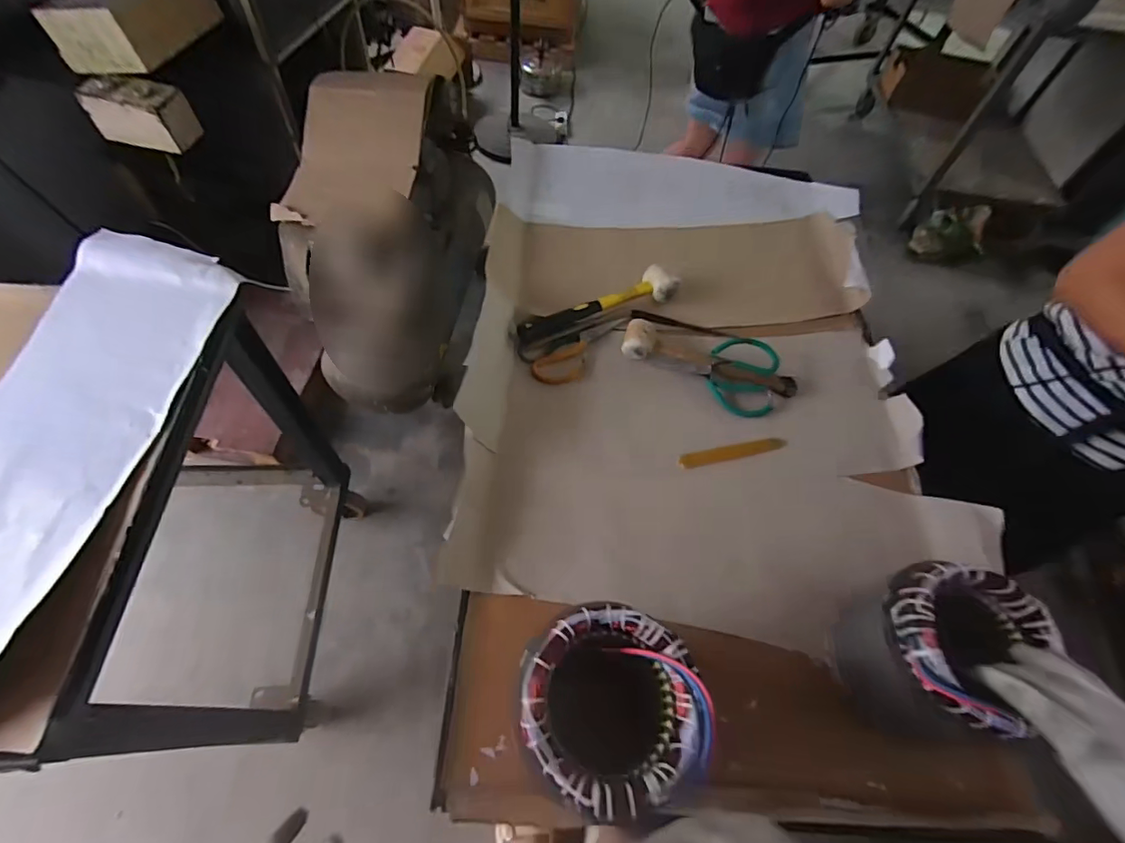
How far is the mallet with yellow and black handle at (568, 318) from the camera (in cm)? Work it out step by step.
Endpoints: (515, 333), (679, 278)
True size ~ 27.1 cm
Apparent size = sqrt((679 - 515)**2 + (333 - 278)**2) = 173 px
Focal length ~ 500 px
Depth = focal length * true size / apparent size = 500 * 27.1 / 173 = 78.3 cm
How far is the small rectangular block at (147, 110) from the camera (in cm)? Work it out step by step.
Endpoints: (77, 100), (201, 125)
True size ~ 27.4 cm
Apparent size = sqrt((201 - 77)**2 + (125 - 100)**2) = 126 px
Depth = focal length * true size / apparent size = 500 * 27.4 / 126 = 108.7 cm
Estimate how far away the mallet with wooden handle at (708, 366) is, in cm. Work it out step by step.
Endpoints: (624, 335), (797, 387)
True size ~ 26.9 cm
Apparent size = sqrt((797 - 624)**2 + (387 - 335)**2) = 181 px
Depth = focal length * true size / apparent size = 500 * 26.9 / 181 = 74.3 cm
